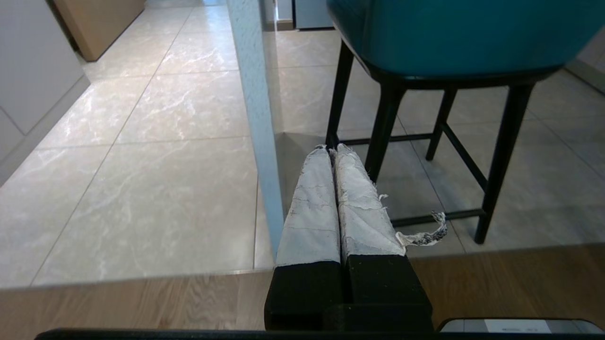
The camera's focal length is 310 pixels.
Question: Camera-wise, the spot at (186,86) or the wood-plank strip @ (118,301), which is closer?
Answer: the wood-plank strip @ (118,301)

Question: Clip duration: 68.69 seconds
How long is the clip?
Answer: The clip is 68.69 seconds long.

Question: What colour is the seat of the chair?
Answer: Teal

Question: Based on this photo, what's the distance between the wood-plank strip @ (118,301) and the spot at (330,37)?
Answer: approximately 183.7 centimetres

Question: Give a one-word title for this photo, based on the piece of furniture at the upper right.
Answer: Chair

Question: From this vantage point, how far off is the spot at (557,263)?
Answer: approximately 84.0 centimetres

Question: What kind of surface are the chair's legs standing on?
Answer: A tiled floor

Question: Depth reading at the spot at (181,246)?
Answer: approximately 89.9 centimetres

